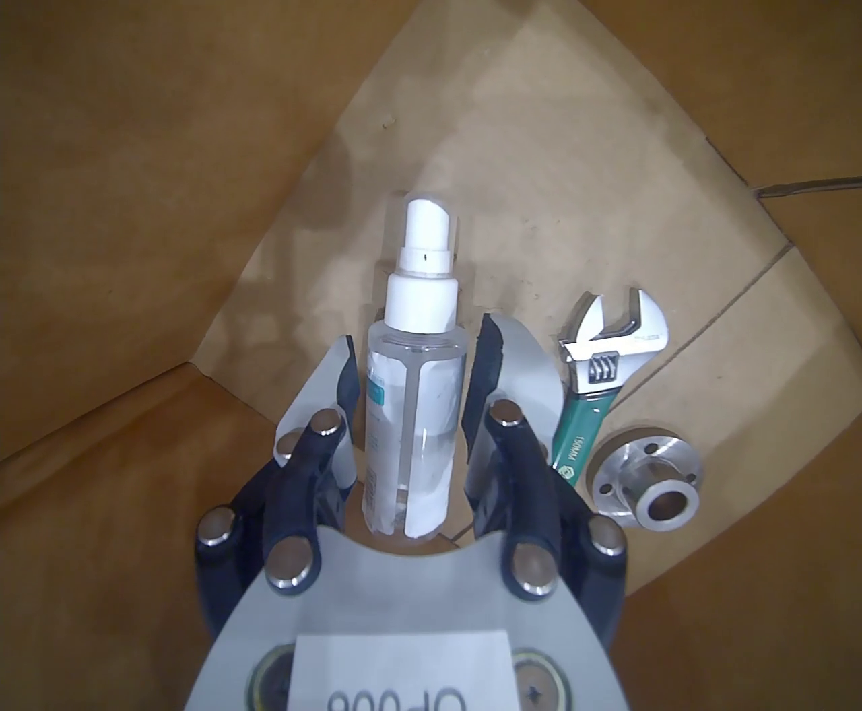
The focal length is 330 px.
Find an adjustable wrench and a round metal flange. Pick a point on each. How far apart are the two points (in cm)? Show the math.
Adjustable wrench: at (603, 356), depth ≈ 13.7 cm
Round metal flange: at (644, 477), depth ≈ 14.4 cm
Difference across the image ≈ 6.2 cm
Depth difference = 14.4 - 13.7 = 0.7 cm
Total distance = √(difference across the image² + depth difference²) = √(6.2² + 0.7²) = 6.2 cm
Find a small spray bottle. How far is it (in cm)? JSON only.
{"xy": [417, 349], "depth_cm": 10.2}
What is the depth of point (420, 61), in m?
0.115
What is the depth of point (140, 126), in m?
0.059
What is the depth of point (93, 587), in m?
0.076
